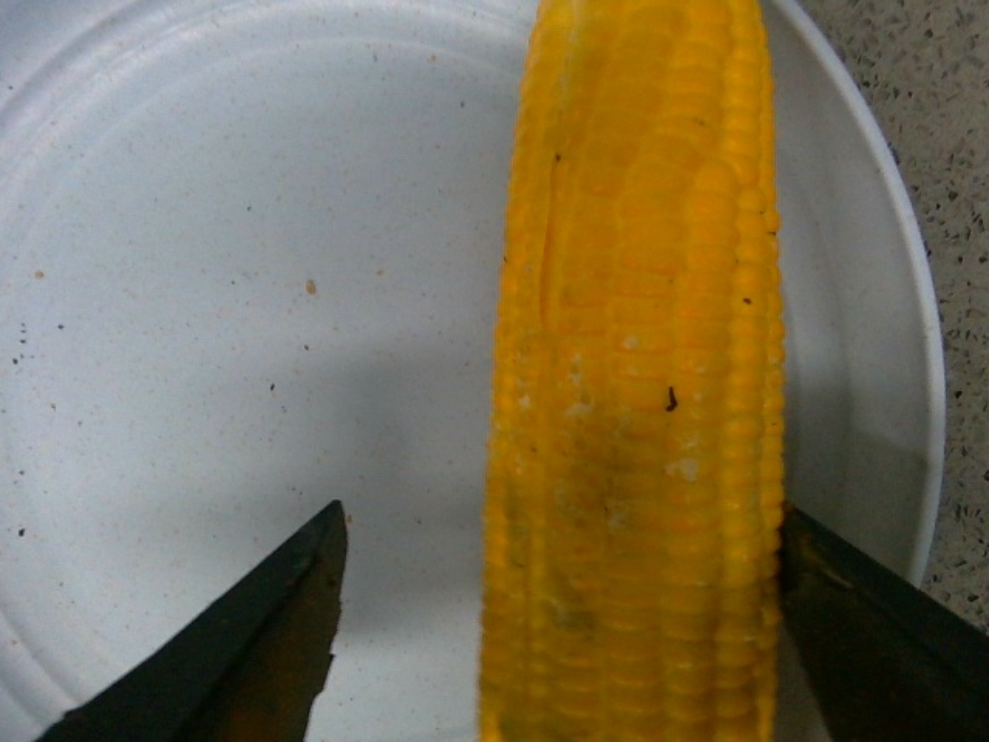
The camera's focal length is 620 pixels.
is the corn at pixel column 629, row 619 on the gripper's right side
Write 1 for yes and 0 for no.
1
